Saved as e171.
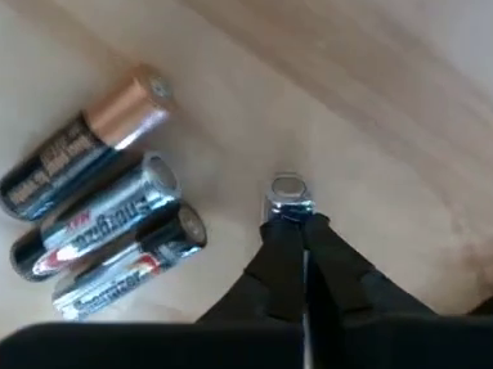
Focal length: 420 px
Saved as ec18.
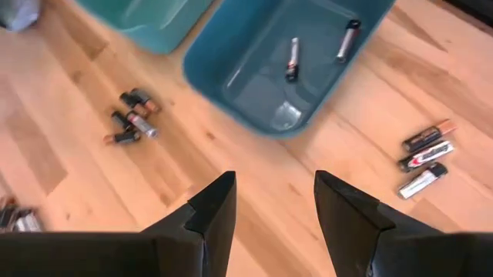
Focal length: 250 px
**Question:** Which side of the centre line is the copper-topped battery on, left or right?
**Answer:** right

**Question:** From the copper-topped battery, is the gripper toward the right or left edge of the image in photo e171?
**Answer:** right

